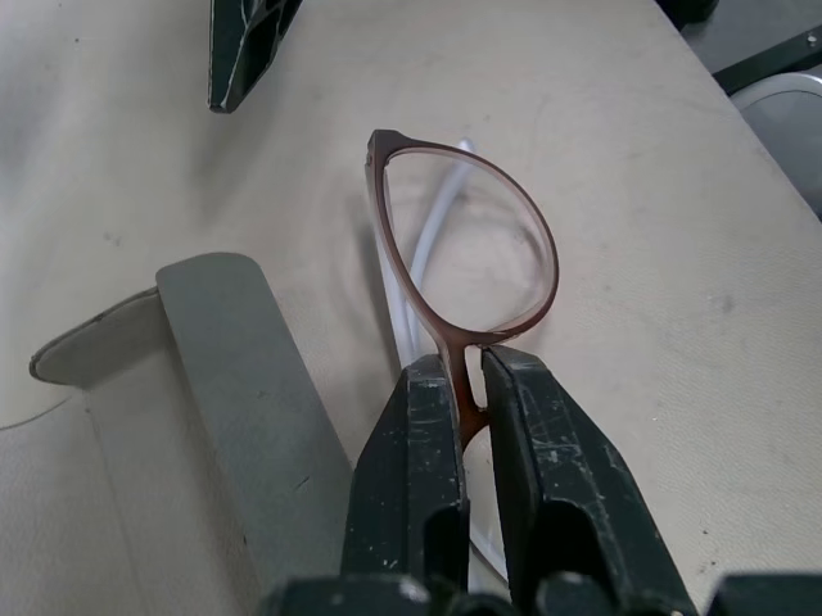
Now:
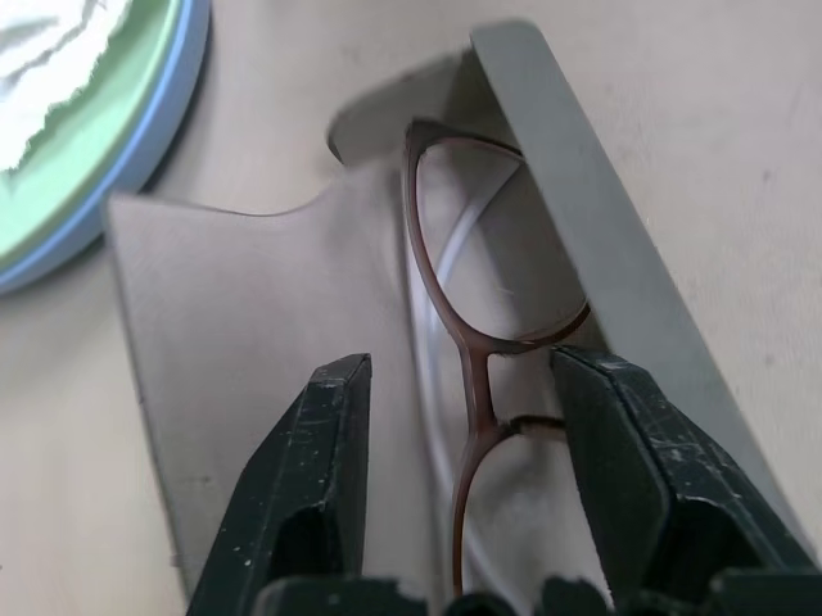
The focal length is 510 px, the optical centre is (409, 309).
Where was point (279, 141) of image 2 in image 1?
[24, 332]
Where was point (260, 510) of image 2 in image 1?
on the gripper
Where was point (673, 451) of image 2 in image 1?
on the gripper
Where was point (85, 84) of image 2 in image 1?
out of view
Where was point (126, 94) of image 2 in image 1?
out of view
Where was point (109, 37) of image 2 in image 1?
out of view
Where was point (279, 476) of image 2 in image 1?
on the gripper
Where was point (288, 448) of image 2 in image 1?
on the gripper
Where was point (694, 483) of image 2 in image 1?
on the gripper
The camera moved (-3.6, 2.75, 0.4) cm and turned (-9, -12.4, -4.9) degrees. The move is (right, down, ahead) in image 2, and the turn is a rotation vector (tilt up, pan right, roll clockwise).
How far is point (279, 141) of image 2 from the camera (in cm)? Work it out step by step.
Match in image 1: (24, 332)
Lens distortion: small
Corrected for the turn = (24, 332) rotated by (9, 12.4, 4.9) degrees = (175, 229)
Shift in x = 175 - 279 = -104 px
Pixels from centre = 175 - 409 = -234 px
Depth = (focal length * move right - pixels from centre * move ahead) / shift = (510 * (-3.6) - (-234) * 0.4) / (-104) = (-1836 - (-93.6)) / (-104) = -1742.4 / (-104) = 16.8 cm
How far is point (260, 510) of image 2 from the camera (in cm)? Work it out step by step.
Match in image 1: it moves with the camera, so can't triangulate
Depth by eye: about 6.2 cm
